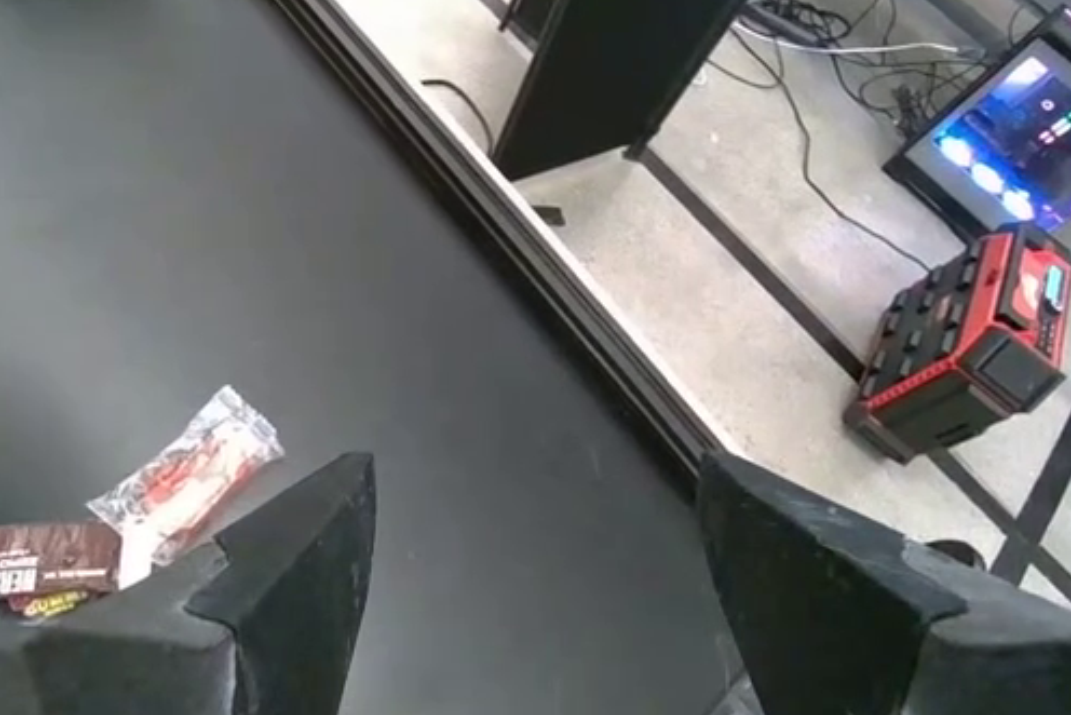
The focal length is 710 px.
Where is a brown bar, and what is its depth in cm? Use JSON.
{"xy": [3, 571], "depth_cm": 24.1}
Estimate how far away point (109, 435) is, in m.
0.284
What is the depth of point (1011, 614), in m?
0.060
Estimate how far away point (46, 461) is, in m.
0.271
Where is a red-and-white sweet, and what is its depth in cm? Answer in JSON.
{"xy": [193, 474], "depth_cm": 27.9}
